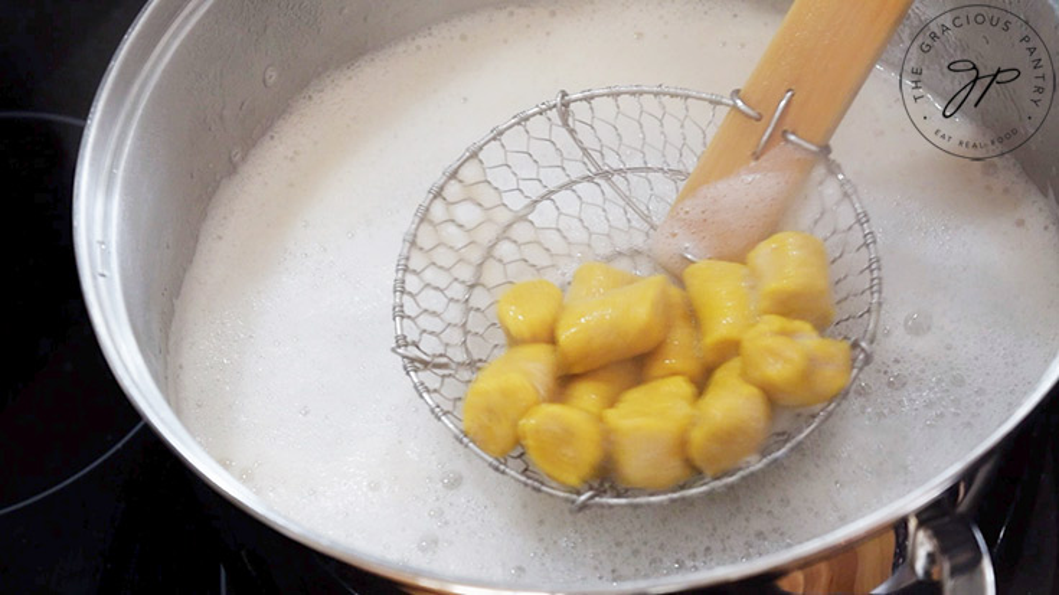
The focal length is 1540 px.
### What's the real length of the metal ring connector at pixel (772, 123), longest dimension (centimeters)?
2.1

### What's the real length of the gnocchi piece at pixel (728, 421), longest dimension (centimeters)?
2.8

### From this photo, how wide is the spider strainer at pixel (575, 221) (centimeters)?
13.6

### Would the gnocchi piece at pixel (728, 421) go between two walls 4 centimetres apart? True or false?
true

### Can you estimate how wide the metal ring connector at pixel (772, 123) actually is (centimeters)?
0.2

